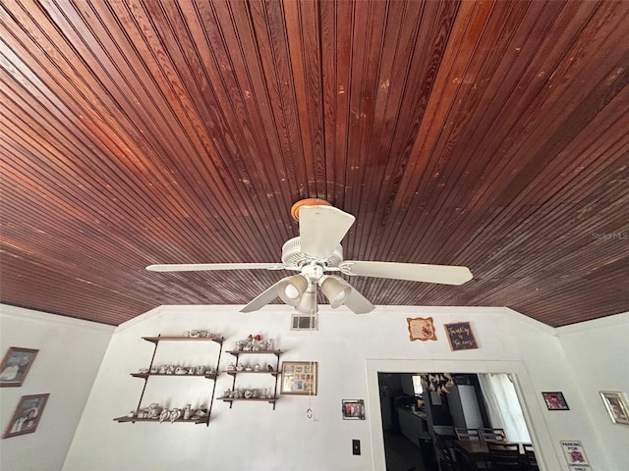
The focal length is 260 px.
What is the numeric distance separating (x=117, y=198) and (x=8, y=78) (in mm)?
636

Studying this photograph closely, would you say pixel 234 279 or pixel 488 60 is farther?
pixel 234 279

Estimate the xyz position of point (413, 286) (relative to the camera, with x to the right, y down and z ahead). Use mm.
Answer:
(973, 499, 2584)

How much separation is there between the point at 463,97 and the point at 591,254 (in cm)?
168

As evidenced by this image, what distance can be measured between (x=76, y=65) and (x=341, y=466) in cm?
352

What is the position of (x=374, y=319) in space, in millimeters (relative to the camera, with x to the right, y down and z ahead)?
(753, 1047, 3268)

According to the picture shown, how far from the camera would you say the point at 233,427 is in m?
2.81

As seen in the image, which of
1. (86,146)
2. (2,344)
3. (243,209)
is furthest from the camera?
(2,344)

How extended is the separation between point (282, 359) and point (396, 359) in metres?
1.33

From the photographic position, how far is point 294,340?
3205mm

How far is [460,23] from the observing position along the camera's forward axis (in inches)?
26.7

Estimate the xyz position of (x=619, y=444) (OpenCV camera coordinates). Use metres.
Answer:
(2.82, 1.94, 2.43)

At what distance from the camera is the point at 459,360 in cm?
299

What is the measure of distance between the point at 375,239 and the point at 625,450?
124 inches

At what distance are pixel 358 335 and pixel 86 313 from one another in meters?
3.13

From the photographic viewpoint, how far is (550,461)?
252 cm

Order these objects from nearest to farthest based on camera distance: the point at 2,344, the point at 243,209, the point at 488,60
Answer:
the point at 488,60 < the point at 243,209 < the point at 2,344

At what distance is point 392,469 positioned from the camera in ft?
14.7

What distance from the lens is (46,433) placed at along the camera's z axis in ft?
8.81

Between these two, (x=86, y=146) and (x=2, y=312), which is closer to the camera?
(x=86, y=146)

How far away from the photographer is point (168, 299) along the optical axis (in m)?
3.18

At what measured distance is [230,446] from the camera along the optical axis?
275 cm

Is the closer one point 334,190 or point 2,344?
point 334,190
